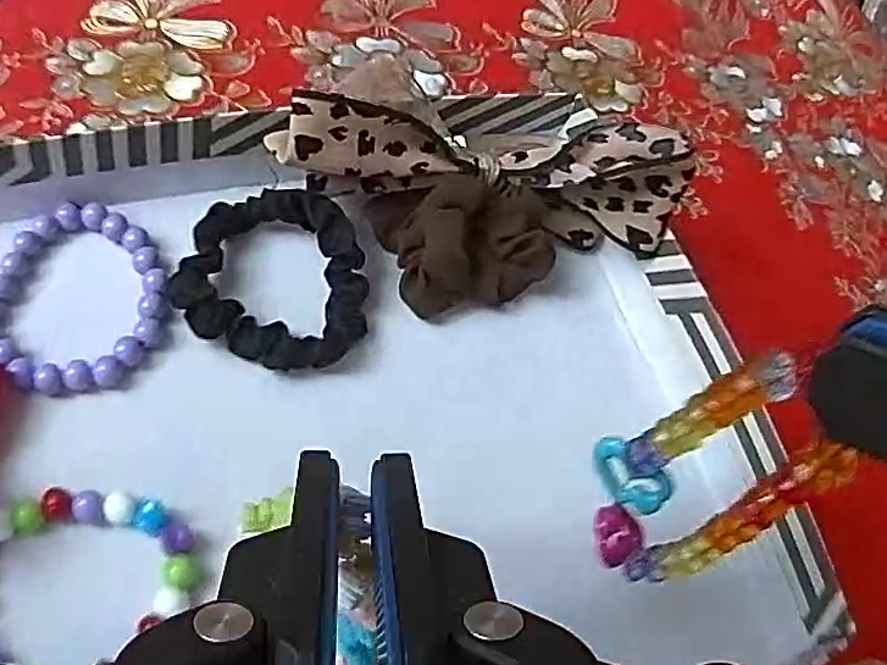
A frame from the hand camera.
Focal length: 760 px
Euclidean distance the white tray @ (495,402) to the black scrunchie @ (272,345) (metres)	0.08
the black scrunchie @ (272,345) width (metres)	0.06
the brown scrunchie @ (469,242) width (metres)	0.05
